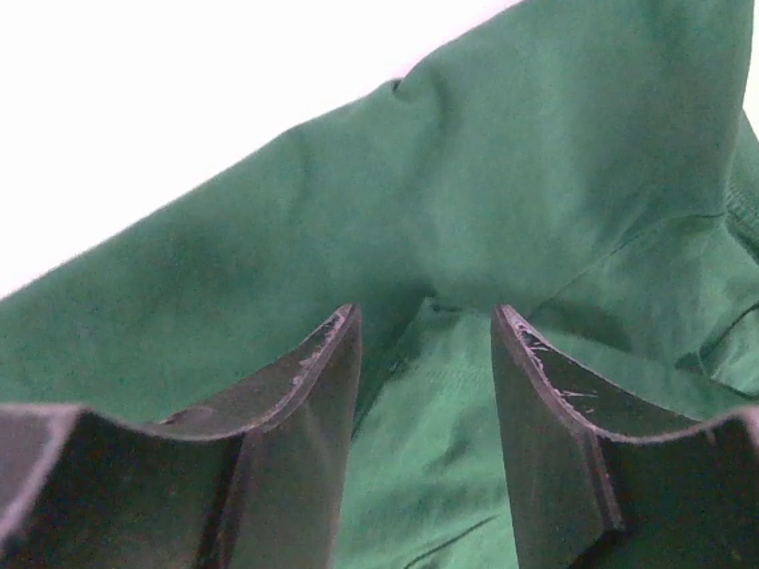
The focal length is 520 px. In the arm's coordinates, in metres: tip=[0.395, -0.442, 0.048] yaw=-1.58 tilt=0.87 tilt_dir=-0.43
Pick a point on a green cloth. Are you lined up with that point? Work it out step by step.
Green cloth: at (567, 169)
Spot straight below the gripper: (396, 298)
Gap right in the image ~ 0.066 m
Gap up in the image ~ 0.042 m
Image right, in the arm's axes = (cos(yaw), sin(yaw)) = (cos(-1.58), sin(-1.58)) = (-0.009, -1.000)
Image up, in the arm's axes = (-sin(yaw), cos(yaw)) = (1.000, -0.009)
Move = gap right * image right + gap up * image up = 0.066 * (-0.009, -1.000) + 0.042 * (1.000, -0.009) = (0.041, -0.066) m
Goal = tip + move = (0.395, -0.442) + (0.041, -0.066) = (0.436, -0.508) m
Length of the move = sqrt(0.041**2 + (-0.066)**2) = 0.078 m
Lined up (within 0.02 m)? 0.078 >= 0.02, so no
